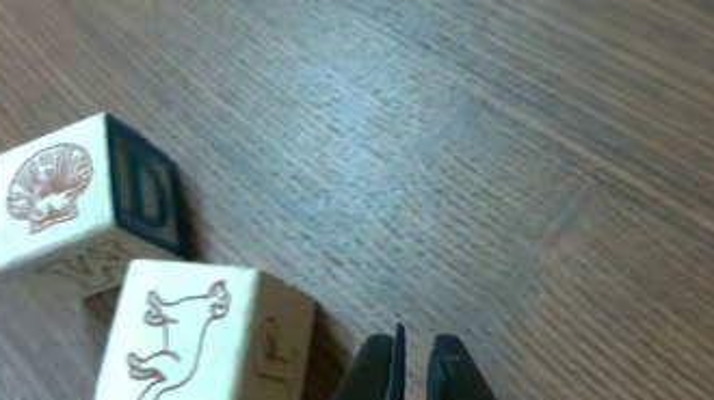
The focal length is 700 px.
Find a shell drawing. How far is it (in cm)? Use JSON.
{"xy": [55, 176], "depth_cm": 15.4}
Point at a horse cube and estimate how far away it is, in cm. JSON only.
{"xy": [202, 370], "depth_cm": 12.7}
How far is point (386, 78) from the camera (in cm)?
18.0
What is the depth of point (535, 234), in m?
0.154
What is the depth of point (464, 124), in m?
0.169
